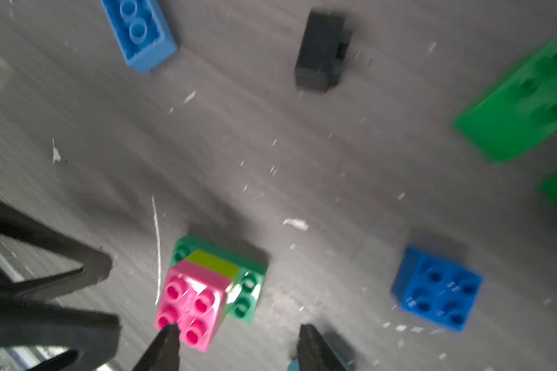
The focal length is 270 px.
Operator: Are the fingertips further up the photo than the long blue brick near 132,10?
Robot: no
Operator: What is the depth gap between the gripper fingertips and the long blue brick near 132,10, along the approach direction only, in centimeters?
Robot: 15.1 centimeters
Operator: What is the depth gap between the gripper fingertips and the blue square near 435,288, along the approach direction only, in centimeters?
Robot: 4.3 centimeters
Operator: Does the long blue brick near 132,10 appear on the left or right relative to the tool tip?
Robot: left
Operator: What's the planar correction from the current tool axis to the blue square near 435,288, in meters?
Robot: right: 0.101 meters, down: 0.023 meters
